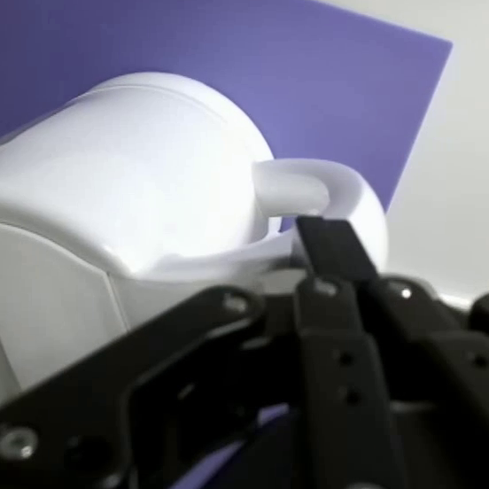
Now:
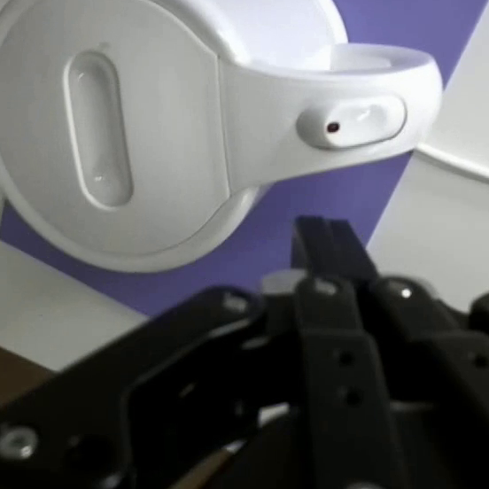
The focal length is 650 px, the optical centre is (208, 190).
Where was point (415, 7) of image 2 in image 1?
[343, 127]
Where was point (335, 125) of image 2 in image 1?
hidden
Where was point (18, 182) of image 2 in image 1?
out of view
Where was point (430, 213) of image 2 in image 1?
hidden
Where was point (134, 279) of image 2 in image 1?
hidden
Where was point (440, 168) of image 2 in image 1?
hidden
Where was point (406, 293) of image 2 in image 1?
on the gripper
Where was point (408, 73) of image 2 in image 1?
hidden
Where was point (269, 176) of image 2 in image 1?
hidden
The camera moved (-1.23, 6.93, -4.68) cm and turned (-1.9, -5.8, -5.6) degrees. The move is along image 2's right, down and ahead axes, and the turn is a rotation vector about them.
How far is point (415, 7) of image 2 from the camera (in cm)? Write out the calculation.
Match in image 1: (343, 127)
Lens distortion: small
Without the rotation = (343, 127) rotated by (1.9, 5.8, 5.6) degrees = (421, 120)
Shift in y = 120 - 7 = 113 px
Pixels from centre = 120 - 190 = -70 px
Depth = (focal length * move down - pixels from centre * move ahead) / shift = (650 * 6.93 - (-70) * (-4.68)) / 113 = (4504.5 - 327.6) / 113 = 4176.9 / 113 = 37.0 cm
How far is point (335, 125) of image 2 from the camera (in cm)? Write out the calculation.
Match in image 1: hidden, so can't triangulate
Estimated depth ~ 23.3 cm
